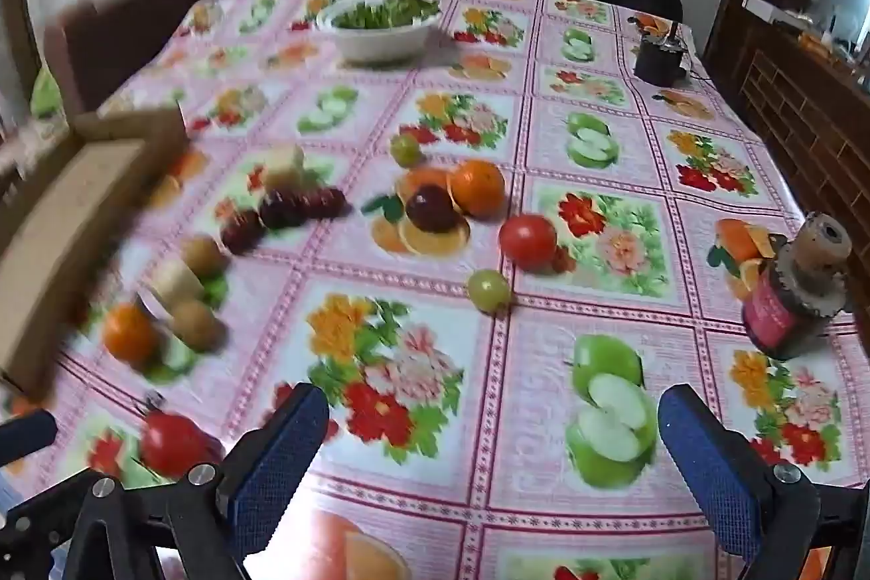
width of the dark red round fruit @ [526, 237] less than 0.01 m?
no
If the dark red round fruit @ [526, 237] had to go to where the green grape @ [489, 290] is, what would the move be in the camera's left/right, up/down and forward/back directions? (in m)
left 0.021 m, down 0.030 m, back 0.016 m
